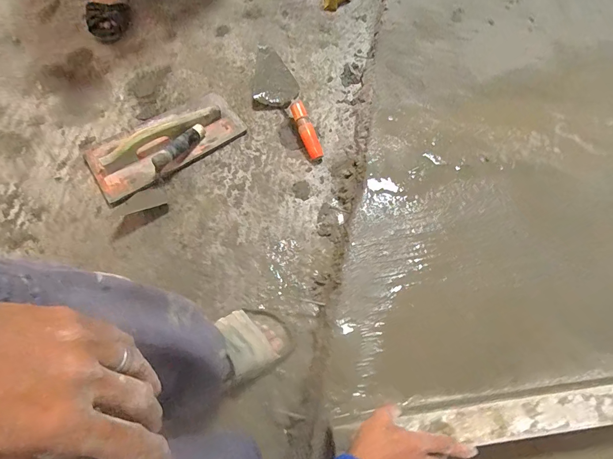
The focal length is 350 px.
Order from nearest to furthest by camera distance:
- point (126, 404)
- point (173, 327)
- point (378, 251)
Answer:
point (126, 404)
point (173, 327)
point (378, 251)

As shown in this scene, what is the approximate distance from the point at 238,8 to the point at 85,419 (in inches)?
44.55

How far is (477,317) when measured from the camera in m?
0.567

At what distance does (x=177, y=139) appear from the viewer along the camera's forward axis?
2.404 ft

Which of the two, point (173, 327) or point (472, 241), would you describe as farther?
point (472, 241)

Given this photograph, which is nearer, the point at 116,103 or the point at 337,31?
the point at 116,103

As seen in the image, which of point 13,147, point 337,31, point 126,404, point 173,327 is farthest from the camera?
point 337,31

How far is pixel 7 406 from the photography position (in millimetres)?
156

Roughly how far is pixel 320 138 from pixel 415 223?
309 mm

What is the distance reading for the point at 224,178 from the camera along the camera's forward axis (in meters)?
0.755

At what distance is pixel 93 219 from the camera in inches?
28.24

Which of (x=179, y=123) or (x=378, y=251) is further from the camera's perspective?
(x=179, y=123)

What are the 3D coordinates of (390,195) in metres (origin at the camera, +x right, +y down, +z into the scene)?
(0.161, -0.066, 0.665)

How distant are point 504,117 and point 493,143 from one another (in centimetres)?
7.9

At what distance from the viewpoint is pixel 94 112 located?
84.6 centimetres

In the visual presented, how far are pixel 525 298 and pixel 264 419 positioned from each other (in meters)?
0.478

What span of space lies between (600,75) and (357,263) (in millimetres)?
745

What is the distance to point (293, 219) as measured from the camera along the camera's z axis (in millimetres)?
715

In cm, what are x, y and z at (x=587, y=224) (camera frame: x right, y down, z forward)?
(54.7, -0.9, 67.4)

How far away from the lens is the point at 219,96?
84.0 cm

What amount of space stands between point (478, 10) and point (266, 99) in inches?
24.72

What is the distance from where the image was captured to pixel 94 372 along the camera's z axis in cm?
18.3

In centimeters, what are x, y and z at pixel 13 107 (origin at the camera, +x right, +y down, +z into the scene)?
(-71.5, -29.8, 84.4)
